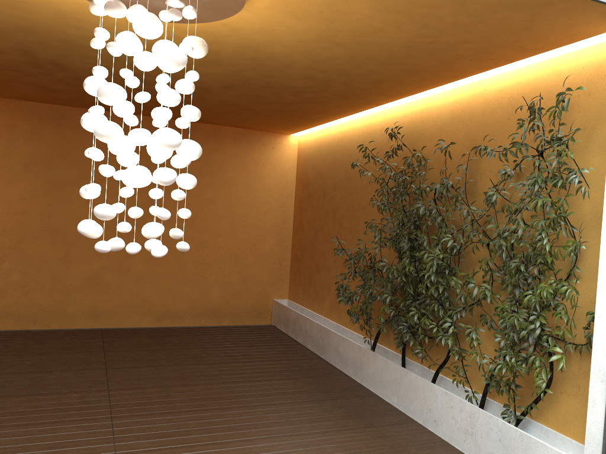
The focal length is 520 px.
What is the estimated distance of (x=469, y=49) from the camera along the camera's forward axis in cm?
371

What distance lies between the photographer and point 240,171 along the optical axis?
795 cm

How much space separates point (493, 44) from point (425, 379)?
276 cm

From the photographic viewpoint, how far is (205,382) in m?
5.28

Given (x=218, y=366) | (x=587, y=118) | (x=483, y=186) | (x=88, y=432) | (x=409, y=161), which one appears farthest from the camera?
(x=218, y=366)

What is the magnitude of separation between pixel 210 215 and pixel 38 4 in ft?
15.1

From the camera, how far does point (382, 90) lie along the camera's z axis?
503 cm

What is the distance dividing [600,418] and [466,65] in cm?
262

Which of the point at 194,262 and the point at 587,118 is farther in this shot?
the point at 194,262

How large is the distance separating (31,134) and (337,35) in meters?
5.01

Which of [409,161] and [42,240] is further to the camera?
[42,240]

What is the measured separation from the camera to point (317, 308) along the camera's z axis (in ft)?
23.9

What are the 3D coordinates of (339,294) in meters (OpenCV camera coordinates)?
(0.40, 0.73, 5.69)

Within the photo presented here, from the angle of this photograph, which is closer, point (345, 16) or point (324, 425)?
point (345, 16)

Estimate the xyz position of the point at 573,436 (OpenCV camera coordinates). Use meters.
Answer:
(1.77, 1.37, 3.44)

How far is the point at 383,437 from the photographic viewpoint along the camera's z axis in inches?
166

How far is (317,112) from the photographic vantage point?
20.6 feet

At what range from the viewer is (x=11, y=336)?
21.5 feet

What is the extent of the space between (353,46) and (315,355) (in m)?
4.01

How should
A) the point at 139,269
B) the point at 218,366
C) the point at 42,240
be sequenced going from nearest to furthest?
1. the point at 218,366
2. the point at 42,240
3. the point at 139,269

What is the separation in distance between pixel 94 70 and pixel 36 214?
4962mm

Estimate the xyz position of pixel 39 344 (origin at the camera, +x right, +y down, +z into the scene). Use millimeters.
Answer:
(-3127, 1400, 6224)

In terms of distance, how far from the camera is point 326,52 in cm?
398
